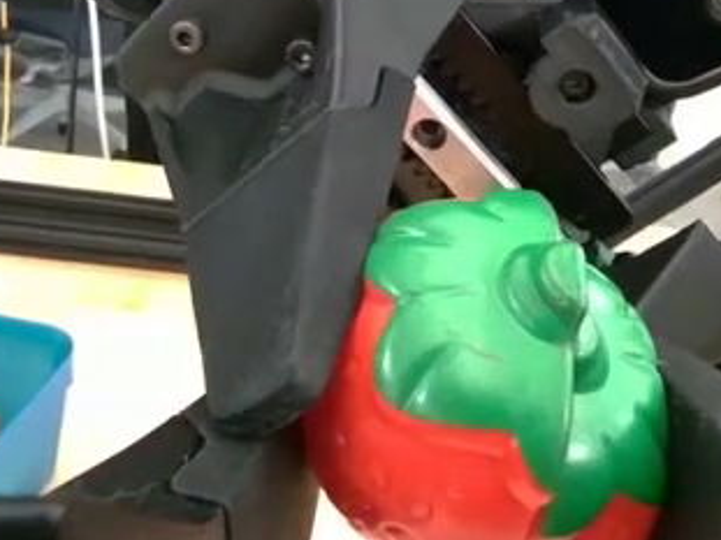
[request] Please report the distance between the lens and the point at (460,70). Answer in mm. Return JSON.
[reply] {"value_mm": 140}
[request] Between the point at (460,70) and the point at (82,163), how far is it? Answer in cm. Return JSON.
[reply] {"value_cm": 55}
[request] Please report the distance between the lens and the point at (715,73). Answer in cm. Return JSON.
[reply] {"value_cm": 15}
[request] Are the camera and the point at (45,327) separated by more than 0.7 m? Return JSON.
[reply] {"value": false}
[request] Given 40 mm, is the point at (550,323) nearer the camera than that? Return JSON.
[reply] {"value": false}
